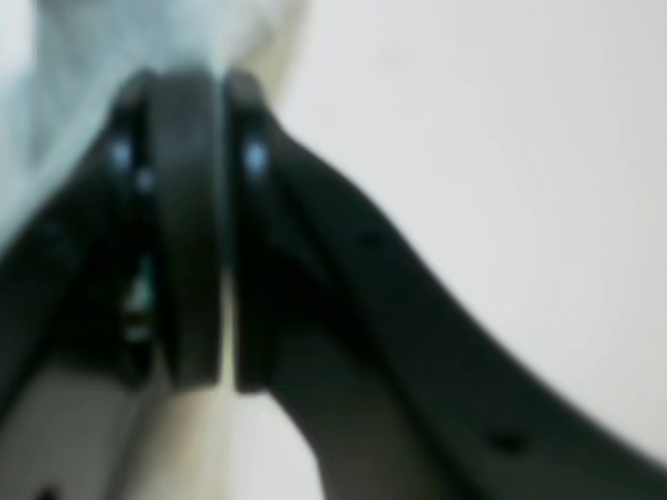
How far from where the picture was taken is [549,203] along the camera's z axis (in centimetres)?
26.8

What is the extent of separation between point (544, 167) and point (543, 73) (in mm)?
33

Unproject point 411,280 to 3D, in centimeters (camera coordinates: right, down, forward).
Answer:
(0.8, 0.3, 8.1)

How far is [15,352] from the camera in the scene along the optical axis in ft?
0.22

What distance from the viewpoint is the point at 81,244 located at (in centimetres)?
8.2

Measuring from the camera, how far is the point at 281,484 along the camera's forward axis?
0.22 meters

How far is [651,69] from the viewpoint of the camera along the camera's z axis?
0.964ft

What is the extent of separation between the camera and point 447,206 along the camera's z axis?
25.0 centimetres

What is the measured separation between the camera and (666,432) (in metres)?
0.28

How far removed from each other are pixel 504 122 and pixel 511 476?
0.22 meters

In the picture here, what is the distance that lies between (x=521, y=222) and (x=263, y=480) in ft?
0.39

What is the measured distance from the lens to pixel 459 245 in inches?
9.86

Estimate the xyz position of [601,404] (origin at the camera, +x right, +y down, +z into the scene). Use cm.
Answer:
(8.6, 5.0, 27.0)

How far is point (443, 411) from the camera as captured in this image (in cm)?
6.5

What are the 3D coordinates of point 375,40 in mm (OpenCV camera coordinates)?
(13, -68, 242)
